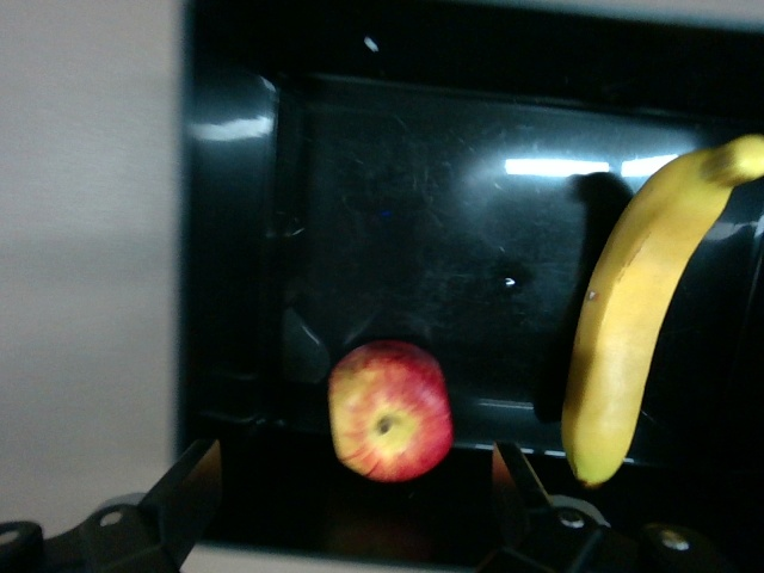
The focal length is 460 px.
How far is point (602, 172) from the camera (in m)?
0.27
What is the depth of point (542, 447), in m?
0.30
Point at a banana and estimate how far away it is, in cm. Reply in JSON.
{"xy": [633, 324], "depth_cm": 24.7}
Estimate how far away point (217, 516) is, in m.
0.23
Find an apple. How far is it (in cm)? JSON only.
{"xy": [389, 410], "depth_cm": 22.5}
